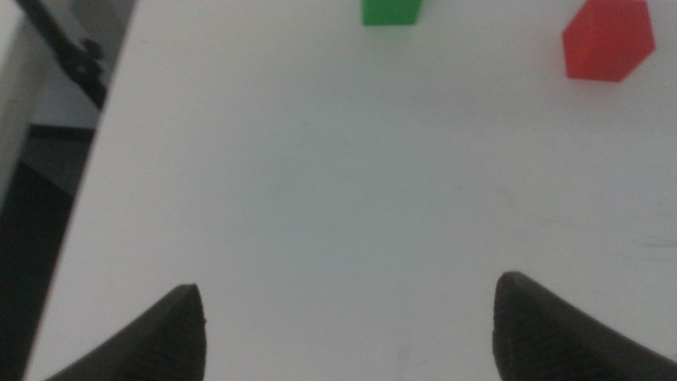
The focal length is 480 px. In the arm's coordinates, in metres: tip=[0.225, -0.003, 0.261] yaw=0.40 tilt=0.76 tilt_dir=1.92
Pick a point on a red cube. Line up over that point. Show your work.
Red cube: at (607, 39)
Spot straight below the gripper: (338, 354)
Error right in the picture: about 0.224 m
Error up in the picture: about 0.230 m
Picture right, in the arm's axes = (cos(yaw), sin(yaw)) = (cos(0.40), sin(0.40)) = (0.921, 0.389)
Picture up, in the arm's axes = (-sin(yaw), cos(yaw)) = (-0.389, 0.921)
Move = error right * picture right + error up * picture up = 0.224 * (0.921, 0.389) + 0.230 * (-0.389, 0.921) = (0.117, 0.299) m
New position = tip + move = (0.225, -0.003) + (0.117, 0.299) = (0.342, 0.296) m
Distance to move = sqrt(0.117^2 + 0.299^2) = 0.321 m
Lined up already (within 0.02 m)? 0.321 >= 0.02, so no
